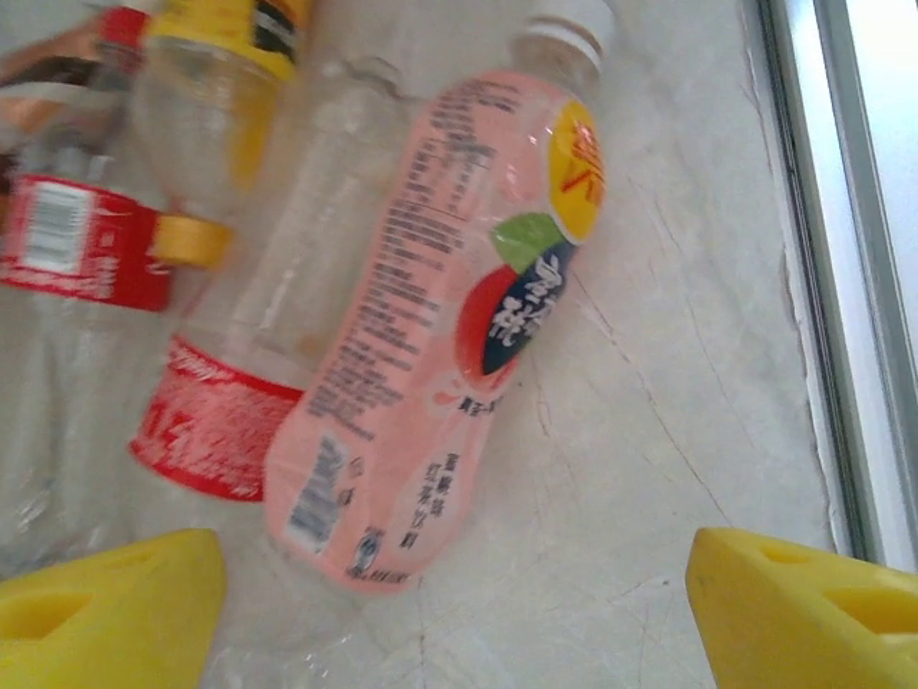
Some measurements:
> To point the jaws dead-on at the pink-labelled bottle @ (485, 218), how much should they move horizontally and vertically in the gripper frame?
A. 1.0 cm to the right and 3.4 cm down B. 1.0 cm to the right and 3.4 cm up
B.
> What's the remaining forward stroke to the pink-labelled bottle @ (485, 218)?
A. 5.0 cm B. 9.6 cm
B.
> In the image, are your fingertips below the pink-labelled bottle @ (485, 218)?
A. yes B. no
A.
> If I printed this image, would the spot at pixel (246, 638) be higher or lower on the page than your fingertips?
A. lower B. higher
A.
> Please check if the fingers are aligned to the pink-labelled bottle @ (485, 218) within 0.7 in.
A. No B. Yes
A.
